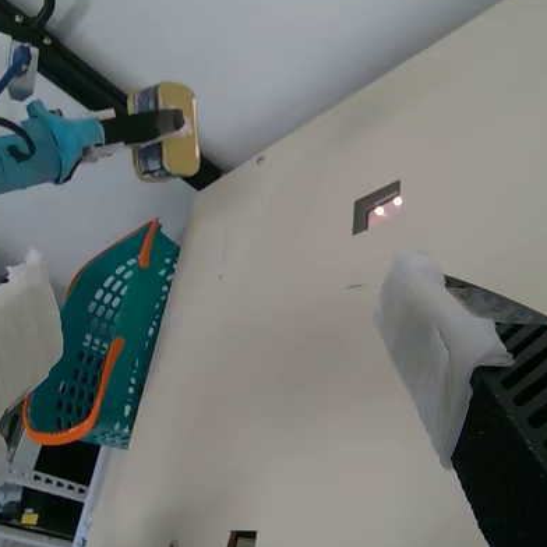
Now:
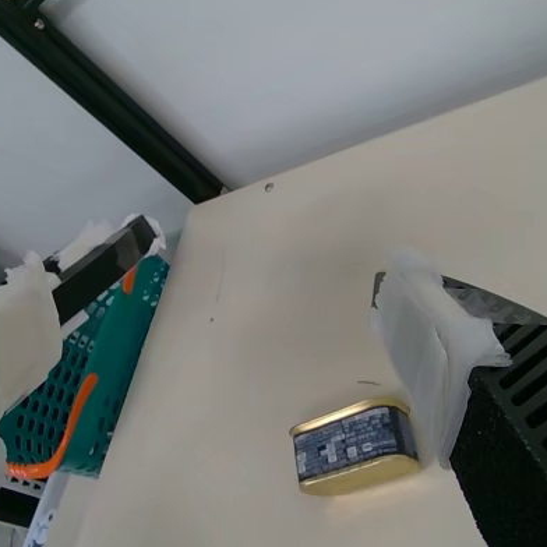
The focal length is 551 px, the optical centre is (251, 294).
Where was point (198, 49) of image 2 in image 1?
[184, 44]
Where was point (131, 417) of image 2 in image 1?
[157, 374]
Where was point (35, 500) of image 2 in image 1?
[80, 504]
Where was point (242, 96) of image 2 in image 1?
[226, 82]
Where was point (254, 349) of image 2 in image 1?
[258, 289]
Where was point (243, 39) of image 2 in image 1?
[220, 29]
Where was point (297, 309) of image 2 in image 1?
[292, 248]
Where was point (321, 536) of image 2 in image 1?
[326, 416]
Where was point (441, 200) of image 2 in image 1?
[403, 131]
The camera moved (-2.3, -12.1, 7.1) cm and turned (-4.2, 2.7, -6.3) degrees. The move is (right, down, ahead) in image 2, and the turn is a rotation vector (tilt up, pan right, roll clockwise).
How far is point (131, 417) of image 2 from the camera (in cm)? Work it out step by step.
In image 1: (157, 374)
Lens distortion: small
Corrected for the turn = (157, 374) rotated by (4.2, -2.7, 6.3) degrees = (125, 322)
Shift in y = 322 - 417 = -95 px
Pixels from centre = 322 - 294 = 28 px
Depth = (focal length * move down - pixels from centre * move ahead) / shift = (551 * (-12.1) - 28 * 7.1) / (-95) = (-6667.1 - 198.8) / (-95) = -6865.9 / (-95) = 72.3 cm
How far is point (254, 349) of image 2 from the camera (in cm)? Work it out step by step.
In image 1: (258, 289)
Lens distortion: small
Corrected for the turn = (258, 289) rotated by (4.2, -2.7, 6.3) degrees = (235, 248)
Shift in y = 248 - 349 = -101 px
Pixels from centre = 248 - 294 = -46 px
Depth = (focal length * move down - pixels from centre * move ahead) / shift = (551 * (-12.1) - (-46) * 7.1) / (-101) = (-6667.1 - (-326.6)) / (-101) = -6340.5 / (-101) = 62.8 cm
